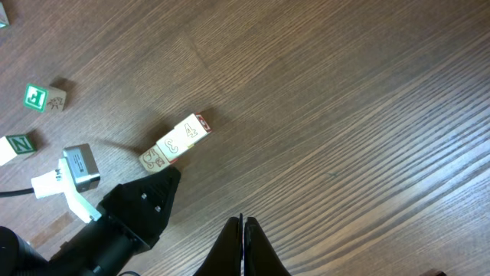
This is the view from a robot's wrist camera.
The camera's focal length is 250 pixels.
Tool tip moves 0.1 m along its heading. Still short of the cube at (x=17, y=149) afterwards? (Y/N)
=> Y
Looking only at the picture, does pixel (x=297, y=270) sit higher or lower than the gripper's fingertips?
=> lower
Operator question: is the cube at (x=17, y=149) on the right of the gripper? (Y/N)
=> N
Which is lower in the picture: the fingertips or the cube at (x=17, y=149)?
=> the fingertips
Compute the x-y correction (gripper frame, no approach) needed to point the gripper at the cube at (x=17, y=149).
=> 0.301 m to the left / 0.079 m down
